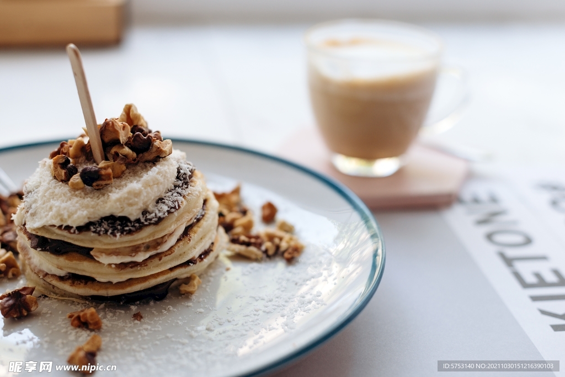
Confirm or deny: the glass coffee cup near (371, 90) is wider than 100 mm.
[a] Yes [b] No
[b]
How wide is the wooden stick near (86, 102) from the gripper's point of view, in millimeters?
5 mm
depth of the pancake near (117, 216)
[a] 353 mm [b] 99 mm [c] 188 mm
[a]
How wide is the pancake near (117, 216) from the gripper's point of view?
[a] 91 mm [b] 133 mm
[a]
